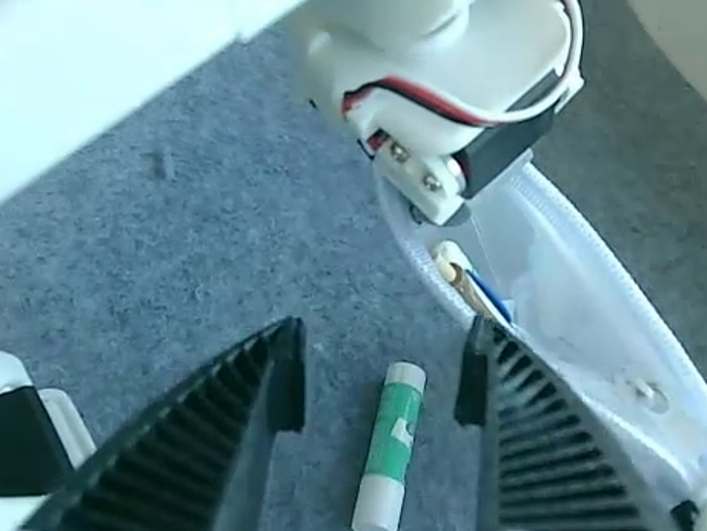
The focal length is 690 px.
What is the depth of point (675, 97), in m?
0.594
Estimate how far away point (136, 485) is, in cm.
8.4
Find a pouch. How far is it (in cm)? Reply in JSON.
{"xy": [581, 311], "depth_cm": 18.5}
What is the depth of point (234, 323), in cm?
36.4
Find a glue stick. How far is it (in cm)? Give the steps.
Position in the image: (386, 448)
Edge pixels: (369, 447), (410, 455)
Span in pixels = √((410 − 369)² + (455 − 447)²) = 42 px
True span ≈ 1.9 cm
Distance = focal length × true span / span in pixels = 690 × 1.9 / 42 = 31.2 cm
